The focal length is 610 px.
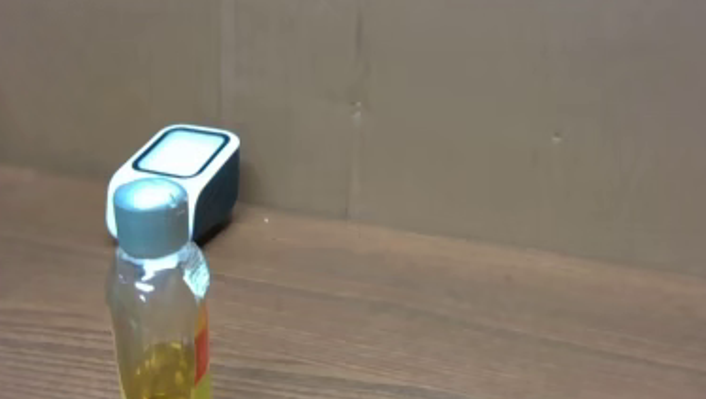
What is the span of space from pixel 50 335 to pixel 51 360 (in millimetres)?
31

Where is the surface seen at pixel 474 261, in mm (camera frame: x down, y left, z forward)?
(60, -116, 586)

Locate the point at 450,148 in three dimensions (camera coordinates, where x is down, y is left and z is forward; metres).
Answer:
(-0.049, -0.095, 0.609)

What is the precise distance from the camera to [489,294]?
52.8 centimetres

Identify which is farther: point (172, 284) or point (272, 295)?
point (272, 295)

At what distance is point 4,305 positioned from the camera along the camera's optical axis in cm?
45.9

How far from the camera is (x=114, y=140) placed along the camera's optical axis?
71.1 cm

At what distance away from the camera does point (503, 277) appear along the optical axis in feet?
1.839

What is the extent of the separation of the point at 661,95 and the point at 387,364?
34.4cm

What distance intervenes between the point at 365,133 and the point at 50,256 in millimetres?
319

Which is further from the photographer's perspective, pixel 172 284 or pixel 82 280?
pixel 82 280

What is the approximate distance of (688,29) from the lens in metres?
0.527

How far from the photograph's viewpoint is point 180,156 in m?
0.579

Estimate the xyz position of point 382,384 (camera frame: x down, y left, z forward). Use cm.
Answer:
(12.4, -1.9, 40.2)

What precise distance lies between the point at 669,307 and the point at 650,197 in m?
0.106

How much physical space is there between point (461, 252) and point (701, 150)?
0.755ft

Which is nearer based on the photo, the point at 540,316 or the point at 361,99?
the point at 540,316

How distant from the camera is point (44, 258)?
0.535 meters

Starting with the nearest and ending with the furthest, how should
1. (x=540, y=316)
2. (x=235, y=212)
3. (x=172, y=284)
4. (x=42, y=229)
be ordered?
1. (x=172, y=284)
2. (x=540, y=316)
3. (x=42, y=229)
4. (x=235, y=212)

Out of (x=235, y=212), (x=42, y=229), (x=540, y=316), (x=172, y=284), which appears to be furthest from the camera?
(x=235, y=212)

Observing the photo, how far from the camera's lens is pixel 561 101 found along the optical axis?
570 millimetres

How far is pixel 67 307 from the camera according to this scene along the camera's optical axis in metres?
0.462

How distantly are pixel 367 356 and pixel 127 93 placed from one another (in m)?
0.431
